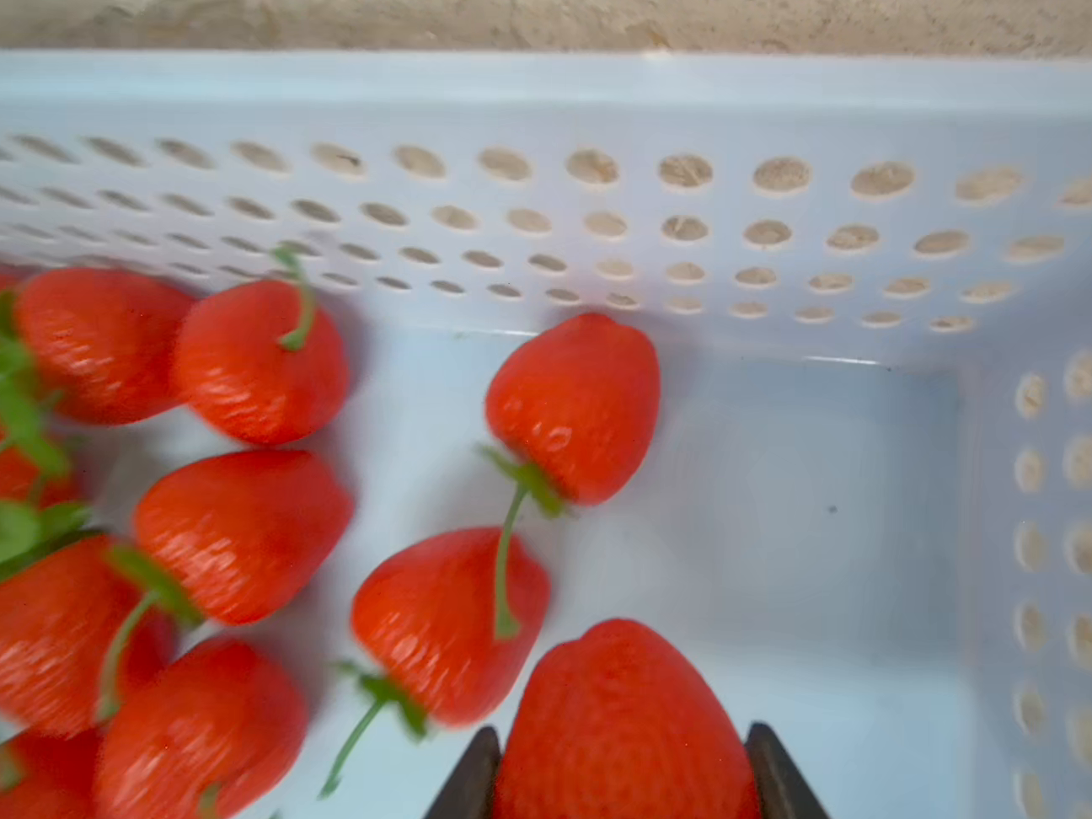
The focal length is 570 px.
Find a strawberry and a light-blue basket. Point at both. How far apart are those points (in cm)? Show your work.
Strawberry: pixel (623, 796), depth ≈ 7.4 cm
Light-blue basket: pixel (1039, 522), depth ≈ 12.1 cm
Difference in the image plane ≈ 9.3 cm
Depth difference = 12.1 − 7.4 = 4.7 cm
Distance = √(difference in the image plane² + depth difference²) = √(9.3² + 4.7²) = 10.4 cm
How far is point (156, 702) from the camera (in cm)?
12.5
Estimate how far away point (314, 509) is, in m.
0.145
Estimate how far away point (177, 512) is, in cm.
12.7
